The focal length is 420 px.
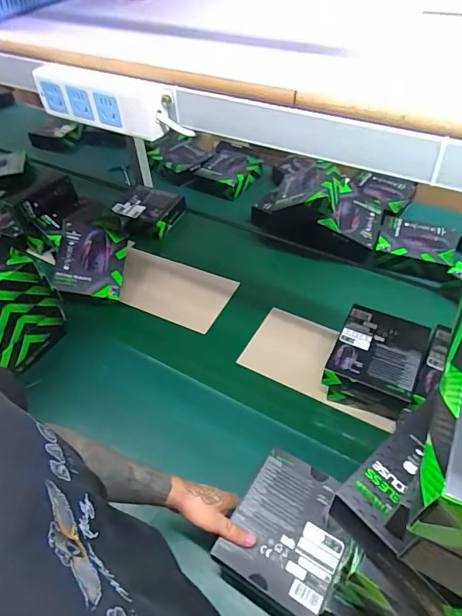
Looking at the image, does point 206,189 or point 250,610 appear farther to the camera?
point 206,189

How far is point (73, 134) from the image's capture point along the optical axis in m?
1.506

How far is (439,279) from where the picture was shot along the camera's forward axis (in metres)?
1.003

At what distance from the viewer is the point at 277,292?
1057 millimetres

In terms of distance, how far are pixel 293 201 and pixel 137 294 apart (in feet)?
1.515

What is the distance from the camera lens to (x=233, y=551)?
579 mm

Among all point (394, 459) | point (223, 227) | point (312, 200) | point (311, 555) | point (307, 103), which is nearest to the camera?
point (394, 459)

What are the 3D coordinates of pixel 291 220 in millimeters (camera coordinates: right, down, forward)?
(160, -232, 1106)

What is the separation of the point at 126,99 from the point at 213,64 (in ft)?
0.431

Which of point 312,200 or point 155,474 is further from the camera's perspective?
point 312,200

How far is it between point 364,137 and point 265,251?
2.607 feet

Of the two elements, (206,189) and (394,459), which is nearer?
(394,459)

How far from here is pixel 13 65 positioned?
517mm

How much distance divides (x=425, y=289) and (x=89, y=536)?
941 millimetres

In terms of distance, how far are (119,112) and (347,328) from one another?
1.896ft

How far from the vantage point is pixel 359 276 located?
1.069m

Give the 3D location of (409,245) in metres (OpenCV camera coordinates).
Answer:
(0.449, -0.157, 1.052)

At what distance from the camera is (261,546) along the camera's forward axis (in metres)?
0.580

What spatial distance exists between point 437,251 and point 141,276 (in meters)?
0.746

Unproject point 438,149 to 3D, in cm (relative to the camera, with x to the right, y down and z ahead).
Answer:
(16.7, -12.8, 33.8)

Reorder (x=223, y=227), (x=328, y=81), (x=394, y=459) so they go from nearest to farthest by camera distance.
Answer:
(x=394, y=459) < (x=328, y=81) < (x=223, y=227)

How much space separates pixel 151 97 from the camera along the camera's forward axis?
43.3 centimetres

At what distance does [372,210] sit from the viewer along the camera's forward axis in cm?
113.1
